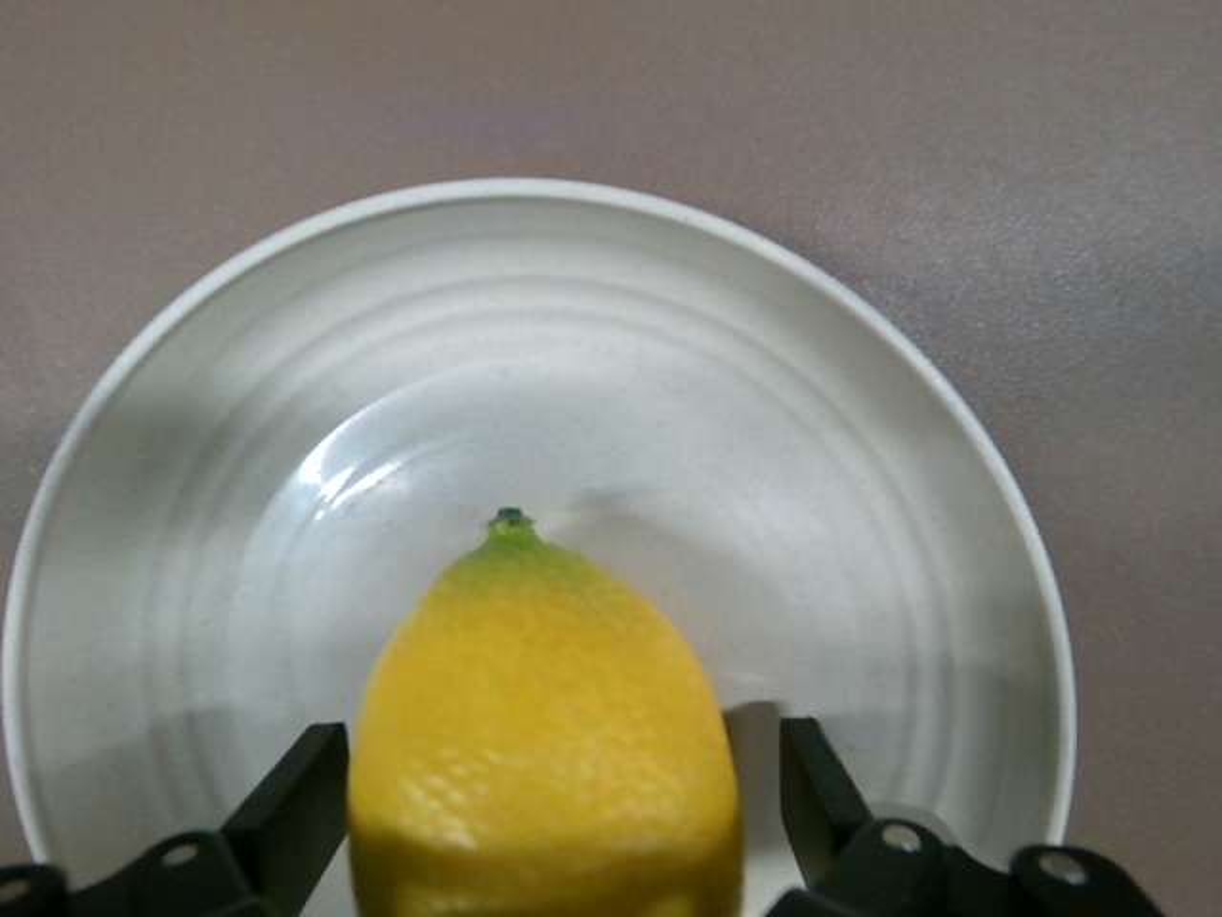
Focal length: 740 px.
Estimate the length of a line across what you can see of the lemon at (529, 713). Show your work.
Real span: about 5.7 cm
Endpoints: (359, 713), (718, 713)
Span in the image = 718 - 359 = 359 px
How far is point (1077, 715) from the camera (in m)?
0.16
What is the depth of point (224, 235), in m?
0.16
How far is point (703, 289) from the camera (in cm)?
13.6
